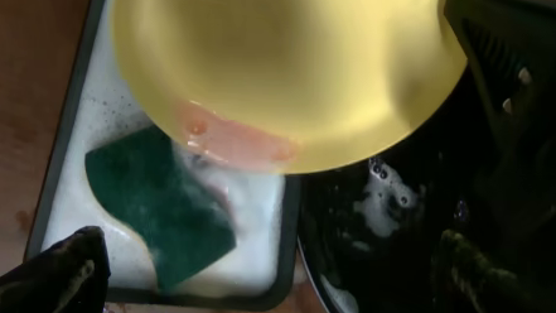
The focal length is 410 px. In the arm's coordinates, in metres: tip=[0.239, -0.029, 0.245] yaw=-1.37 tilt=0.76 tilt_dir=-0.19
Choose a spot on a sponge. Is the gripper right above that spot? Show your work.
Sponge: at (146, 191)
Going straight down, the gripper lands at: (165, 216)
Error right in the picture ≈ -0.014 m
Error up in the picture ≈ 0.018 m
Picture right, in the arm's axes = (cos(yaw), sin(yaw)) = (cos(-1.37), sin(-1.37)) = (0.199, -0.980)
Picture up, in the arm's axes = (-sin(yaw), cos(yaw)) = (0.980, 0.199)
Move = error right × picture right + error up × picture up = -0.014 × (0.199, -0.980) + 0.018 × (0.980, 0.199) = (0.015, 0.017) m
New position = tip + move = (0.239, -0.029) + (0.015, 0.017) = (0.254, -0.012) m
Length of the move = √(0.015² + 0.017²) = 0.023 m
Lined up (within 0.02 m)? 0.023 ≥ 0.02, so no
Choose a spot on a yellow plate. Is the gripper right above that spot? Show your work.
Yellow plate: at (289, 52)
Going straight down, the gripper lands at: (165, 216)
Error right in the picture ≈ 0.052 m
Error up in the picture ≈ 0.095 m
Picture right, in the arm's axes = (cos(yaw), sin(yaw)) = (cos(-1.37), sin(-1.37)) = (0.199, -0.980)
Picture up, in the arm's axes = (-sin(yaw), cos(yaw)) = (0.980, 0.199)
Move = error right × picture right + error up × picture up = 0.052 × (0.199, -0.980) + 0.095 × (0.980, 0.199) = (0.103, -0.032) m
New position = tip + move = (0.239, -0.029) + (0.103, -0.032) = (0.342, -0.061) m
Length of the move = √(0.103² + (-0.032)²) = 0.108 m
Lined up (within 0.02 m)? 0.108 ≥ 0.02, so no
